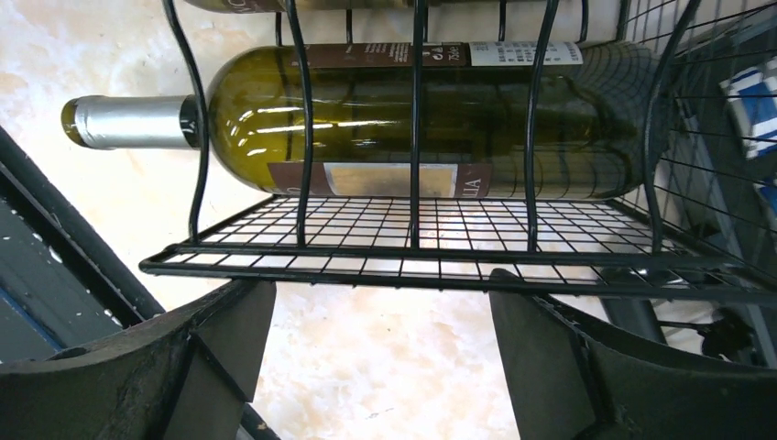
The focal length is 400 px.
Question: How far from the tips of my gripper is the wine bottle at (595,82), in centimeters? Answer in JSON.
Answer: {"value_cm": 12.0}

